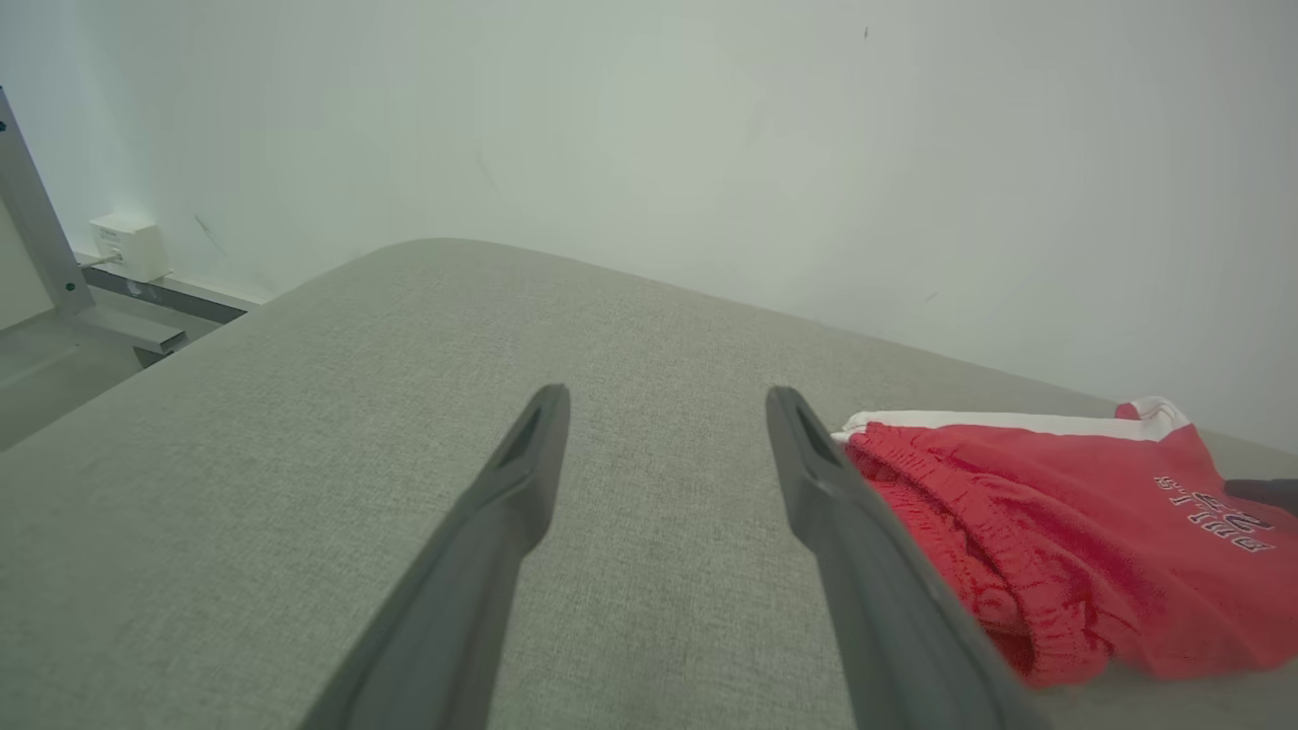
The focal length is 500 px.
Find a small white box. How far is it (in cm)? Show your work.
Pixel: (128, 236)
Edges: (120, 214), (139, 281)
Apparent size = √((139 - 120)² + (281 - 214)²) = 70 px
True size ≈ 10.7 cm
Depth = focal length · true size / apparent size = 500 · 10.7 / 70 = 76.4 cm
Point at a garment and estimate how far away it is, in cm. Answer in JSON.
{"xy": [1079, 528], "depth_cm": 19.1}
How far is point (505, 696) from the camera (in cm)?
16.2
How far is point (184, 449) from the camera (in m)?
0.221
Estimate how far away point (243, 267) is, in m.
0.762
